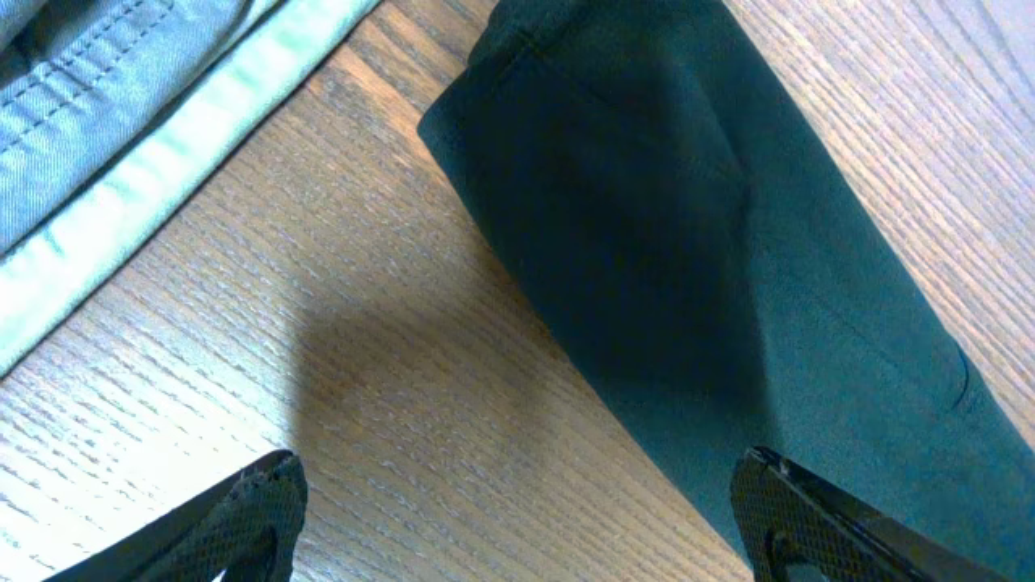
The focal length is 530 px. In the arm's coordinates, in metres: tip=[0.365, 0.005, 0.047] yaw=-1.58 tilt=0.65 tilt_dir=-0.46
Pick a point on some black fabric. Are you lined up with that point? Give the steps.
Black fabric: pixel (688, 243)
Spot straight below the gripper: (452, 430)
Gap right in the image ~ 0.075 m
Gap up in the image ~ 0.060 m
Image right, in the arm's axes = (cos(yaw), sin(yaw)) = (cos(-1.58), sin(-1.58)) = (-0.009, -1.000)
Image up, in the arm's axes = (-sin(yaw), cos(yaw)) = (1.000, -0.009)
Move = gap right * image right + gap up * image up = 0.075 * (-0.009, -1.000) + 0.060 * (1.000, -0.009) = (0.059, -0.076) m
Goal = tip + move = (0.365, 0.005) + (0.059, -0.076) = (0.424, -0.071) m
Distance to move = sqrt(0.059**2 + (-0.076)**2) = 0.096 m
Lined up (within 0.02 m)? 0.096 >= 0.02, so no
